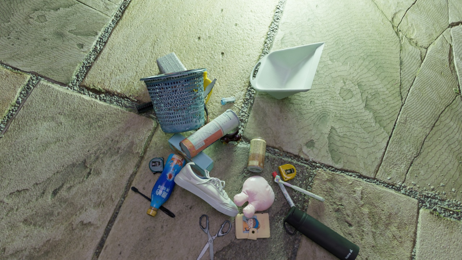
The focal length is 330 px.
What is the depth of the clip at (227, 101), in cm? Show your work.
Opposite edges: (220, 101), (235, 99)
Actual size across the line of sight ≈ 5.8 cm
Size in the image = √((235 - 220)² + (101 - 99)²) = 15 px
Distance from the camera = focal length × actual size / size in the image = 330 × 5.8 / 15 = 127.6 cm
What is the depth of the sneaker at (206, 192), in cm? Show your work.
Opposite edges: (178, 173), (238, 212)
Actual size across the line of sight ≈ 23.6 cm
Size in the image = √((238 - 178)² + (212 - 173)²) = 72 px
Distance from the camera = focal length × actual size / size in the image = 330 × 23.6 / 72 = 108.2 cm
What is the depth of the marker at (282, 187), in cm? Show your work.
Opposite edges: (273, 171), (293, 206)
Actual size across the line of sight ≈ 14.0 cm
Size in the image = √((293 - 273)² + (206 - 171)²) = 40 px
Distance from the camera = focal length × actual size / size in the image = 330 × 14.0 / 40 = 115.5 cm
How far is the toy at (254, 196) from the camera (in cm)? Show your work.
Opposite edges: (235, 204), (267, 181)
Actual size across the line of sight ≈ 13.2 cm
Size in the image = √((267 - 235)² + (204 - 181)²) = 39 px
Distance from the camera = focal length × actual size / size in the image = 330 × 13.2 / 39 = 111.7 cm
